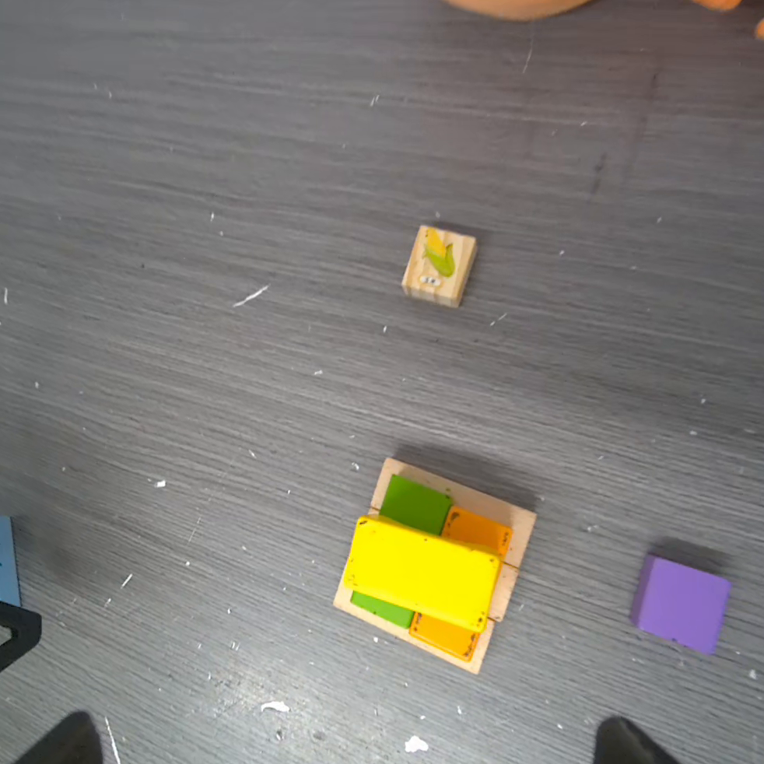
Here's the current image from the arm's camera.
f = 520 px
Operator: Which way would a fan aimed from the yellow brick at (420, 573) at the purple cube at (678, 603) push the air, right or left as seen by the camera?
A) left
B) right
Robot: B
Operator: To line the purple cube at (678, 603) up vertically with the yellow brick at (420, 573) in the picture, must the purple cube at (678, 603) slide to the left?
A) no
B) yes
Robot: B
